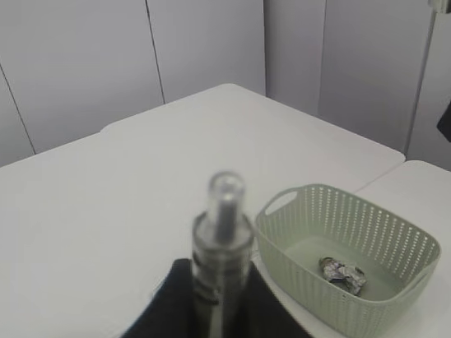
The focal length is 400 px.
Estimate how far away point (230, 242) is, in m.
0.077
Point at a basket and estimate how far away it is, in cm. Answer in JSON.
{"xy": [327, 221], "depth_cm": 62.0}
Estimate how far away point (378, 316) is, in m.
0.442
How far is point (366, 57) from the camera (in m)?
1.016
